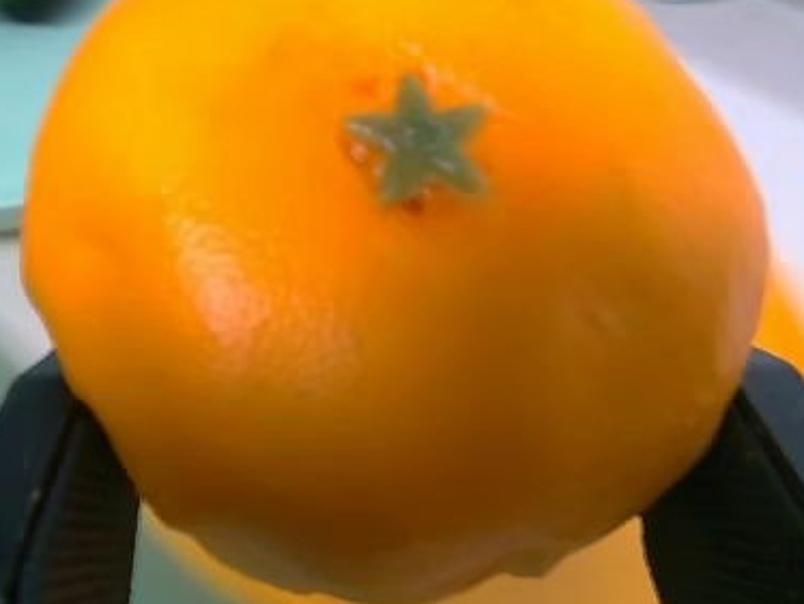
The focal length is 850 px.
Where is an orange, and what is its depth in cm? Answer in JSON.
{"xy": [394, 243], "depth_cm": 6.1}
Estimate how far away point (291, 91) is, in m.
0.065
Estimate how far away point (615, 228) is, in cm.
6.3
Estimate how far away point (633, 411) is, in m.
0.065
